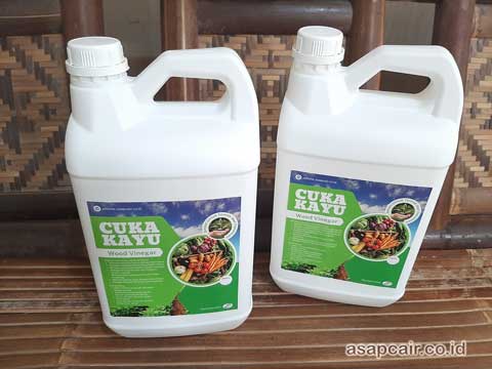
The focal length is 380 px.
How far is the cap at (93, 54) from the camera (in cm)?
34.2
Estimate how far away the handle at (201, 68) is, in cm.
36.4
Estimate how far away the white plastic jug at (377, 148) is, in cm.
45.8
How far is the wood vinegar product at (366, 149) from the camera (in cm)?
45.8
